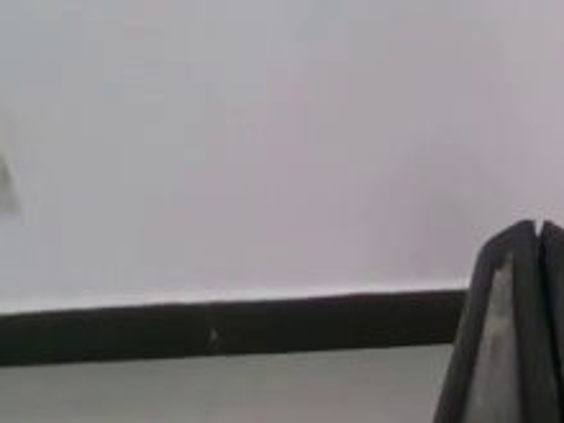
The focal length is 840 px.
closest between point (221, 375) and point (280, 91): Point (280, 91).
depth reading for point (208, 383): 0.714 m.
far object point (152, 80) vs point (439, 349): Point (439, 349).
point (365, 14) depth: 0.568 m.
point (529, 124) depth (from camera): 0.599 m.
